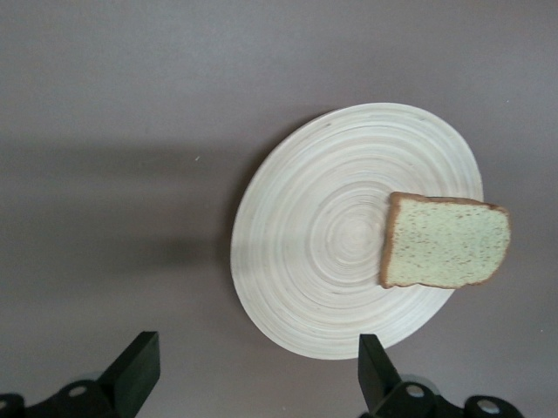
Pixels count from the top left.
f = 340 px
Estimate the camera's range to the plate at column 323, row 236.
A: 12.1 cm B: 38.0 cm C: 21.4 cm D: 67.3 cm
B

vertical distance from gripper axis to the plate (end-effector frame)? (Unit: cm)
Up: 1.7 cm

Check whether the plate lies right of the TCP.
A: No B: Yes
B

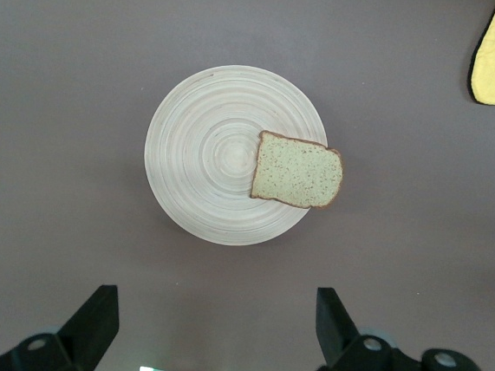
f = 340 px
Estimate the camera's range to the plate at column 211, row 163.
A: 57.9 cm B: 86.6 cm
A

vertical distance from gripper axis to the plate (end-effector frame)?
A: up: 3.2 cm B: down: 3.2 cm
A

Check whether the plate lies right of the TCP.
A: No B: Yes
A

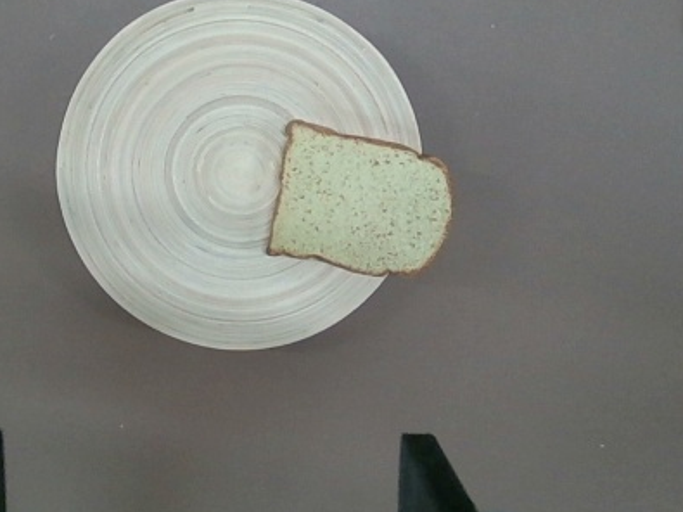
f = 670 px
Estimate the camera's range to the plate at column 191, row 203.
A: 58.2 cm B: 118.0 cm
A

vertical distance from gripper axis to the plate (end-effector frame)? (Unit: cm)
Up: 1.6 cm

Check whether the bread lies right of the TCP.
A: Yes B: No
A

